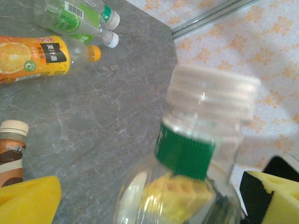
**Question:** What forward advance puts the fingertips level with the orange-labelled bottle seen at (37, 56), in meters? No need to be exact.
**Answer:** about 0.19 meters

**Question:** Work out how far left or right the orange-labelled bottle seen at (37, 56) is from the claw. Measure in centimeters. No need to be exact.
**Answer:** 16 centimeters left

